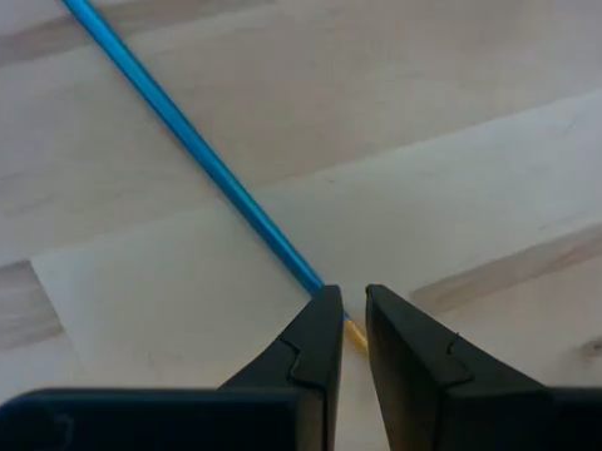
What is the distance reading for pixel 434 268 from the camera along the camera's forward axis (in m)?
0.123

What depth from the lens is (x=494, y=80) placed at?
0.369 ft

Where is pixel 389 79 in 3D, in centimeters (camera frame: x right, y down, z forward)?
(2.4, -3.9, 10.8)

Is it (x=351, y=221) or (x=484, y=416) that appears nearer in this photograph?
(x=484, y=416)

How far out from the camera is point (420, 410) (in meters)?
0.066

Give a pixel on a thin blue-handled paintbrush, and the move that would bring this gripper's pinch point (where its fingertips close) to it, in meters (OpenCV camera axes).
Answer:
(196, 144), offset (-0.041, -0.041, -0.005)

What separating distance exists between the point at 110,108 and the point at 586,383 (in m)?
0.180

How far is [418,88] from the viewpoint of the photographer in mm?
110

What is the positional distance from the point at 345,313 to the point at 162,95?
0.078m

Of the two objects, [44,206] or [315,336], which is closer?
[315,336]

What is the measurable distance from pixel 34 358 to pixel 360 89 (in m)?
0.112

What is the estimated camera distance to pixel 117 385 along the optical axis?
11.5 centimetres

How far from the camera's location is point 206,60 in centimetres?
10.0

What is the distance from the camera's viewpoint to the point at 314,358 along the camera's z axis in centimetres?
6.6

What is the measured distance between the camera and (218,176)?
0.106 metres

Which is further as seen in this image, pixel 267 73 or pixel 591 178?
pixel 591 178

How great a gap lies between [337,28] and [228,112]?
0.035 metres

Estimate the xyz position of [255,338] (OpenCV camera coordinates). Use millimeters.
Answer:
(-13, 33, 118)
